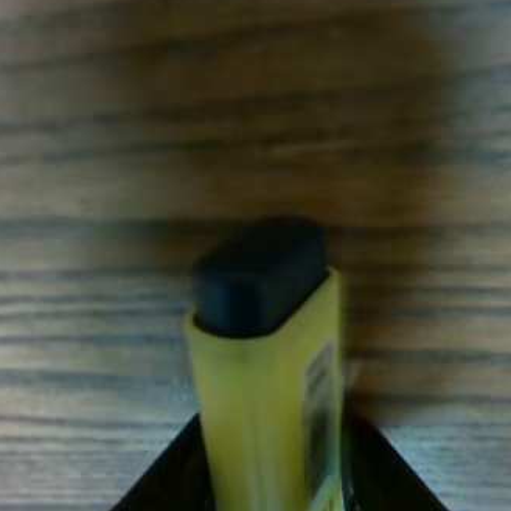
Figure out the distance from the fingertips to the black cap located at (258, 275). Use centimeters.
4.5
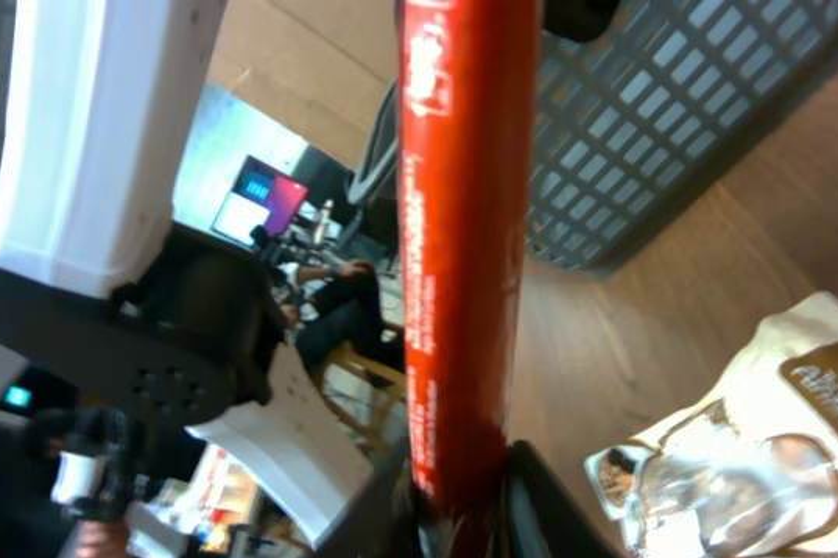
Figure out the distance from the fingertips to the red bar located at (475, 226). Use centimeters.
5.4
